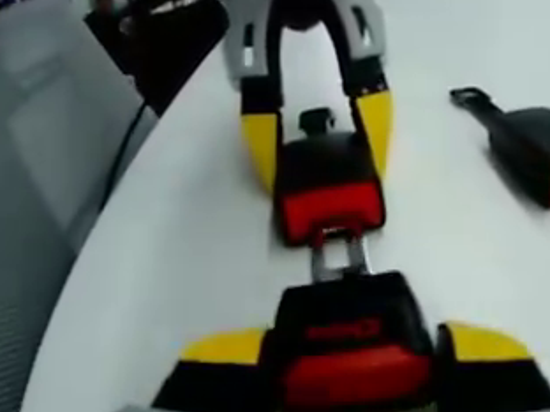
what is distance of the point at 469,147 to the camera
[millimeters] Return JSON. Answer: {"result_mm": 207}
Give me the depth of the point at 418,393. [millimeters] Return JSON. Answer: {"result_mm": 94}
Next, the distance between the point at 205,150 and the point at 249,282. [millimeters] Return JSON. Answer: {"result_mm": 153}
